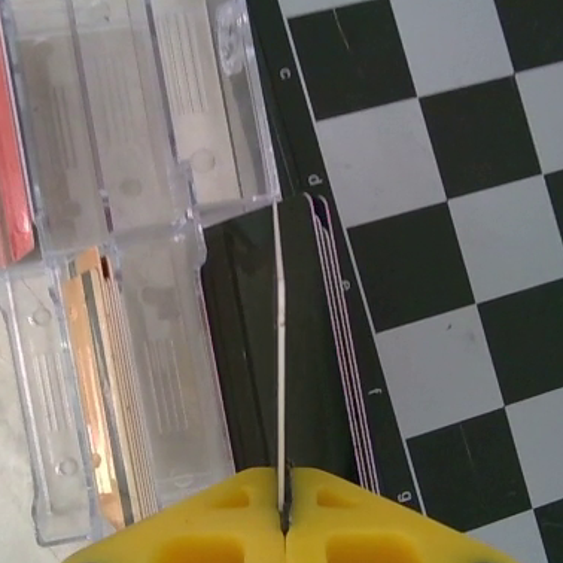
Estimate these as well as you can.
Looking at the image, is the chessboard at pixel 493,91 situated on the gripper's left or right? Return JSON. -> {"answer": "right"}
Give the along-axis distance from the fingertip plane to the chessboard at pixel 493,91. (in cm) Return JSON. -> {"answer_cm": 16.1}
